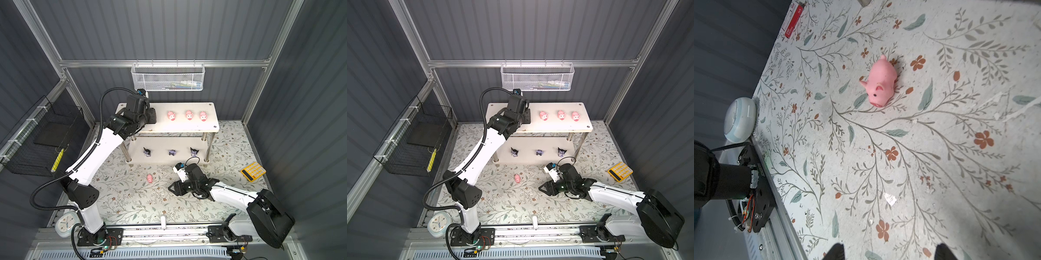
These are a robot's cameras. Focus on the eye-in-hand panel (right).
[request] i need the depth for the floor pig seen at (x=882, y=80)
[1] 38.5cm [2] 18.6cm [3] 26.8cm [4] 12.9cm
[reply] 2
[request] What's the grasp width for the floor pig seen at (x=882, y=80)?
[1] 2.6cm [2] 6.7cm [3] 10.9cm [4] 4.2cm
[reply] 4
